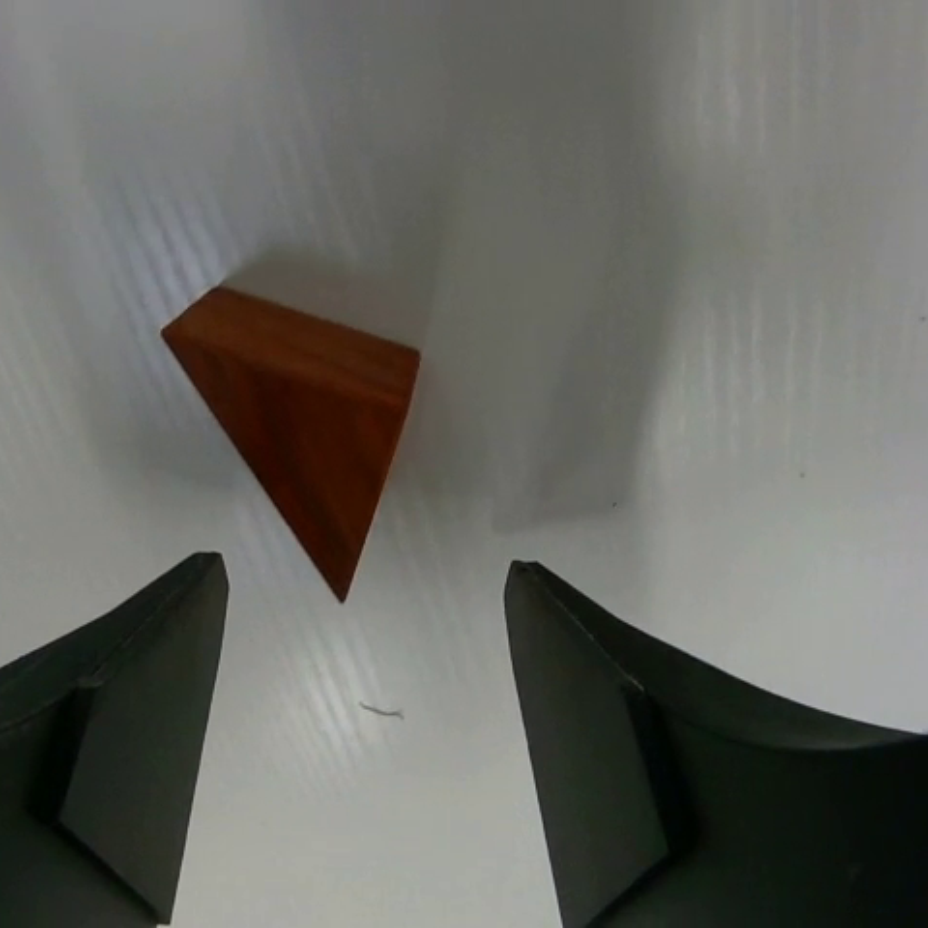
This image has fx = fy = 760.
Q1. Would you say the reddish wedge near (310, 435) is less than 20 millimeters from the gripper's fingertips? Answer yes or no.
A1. no

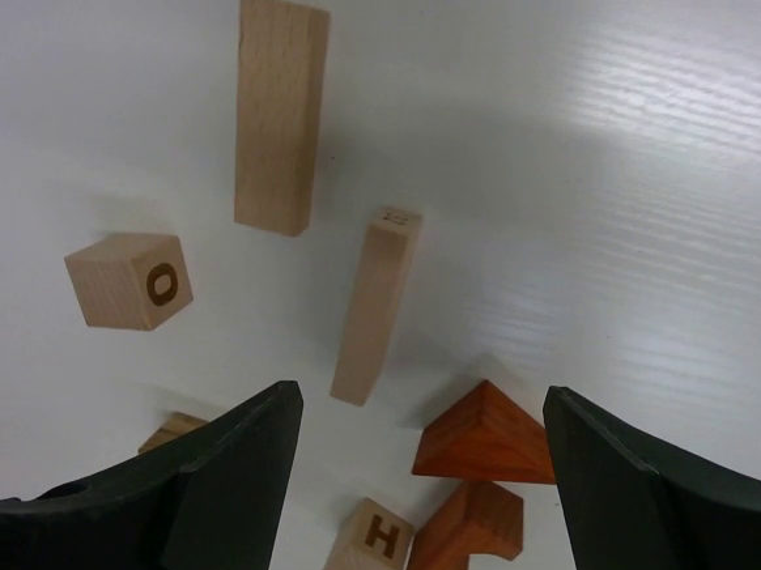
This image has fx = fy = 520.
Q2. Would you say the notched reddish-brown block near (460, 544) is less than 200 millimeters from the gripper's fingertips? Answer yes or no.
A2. yes

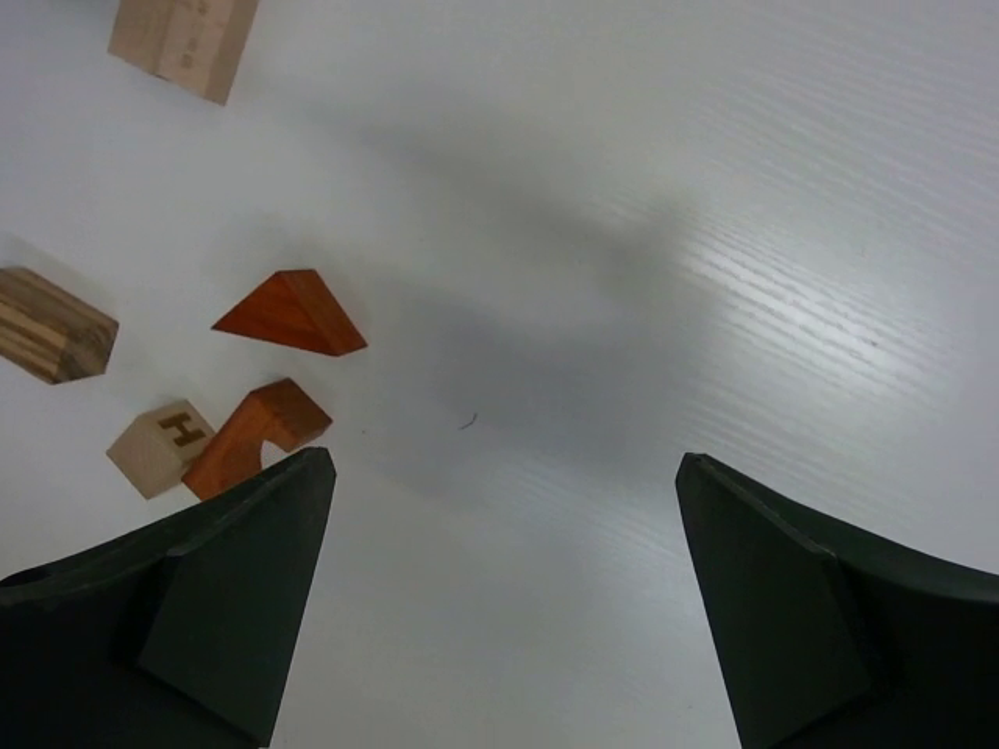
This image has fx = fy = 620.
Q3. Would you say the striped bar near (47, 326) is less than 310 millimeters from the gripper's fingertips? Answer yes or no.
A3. yes

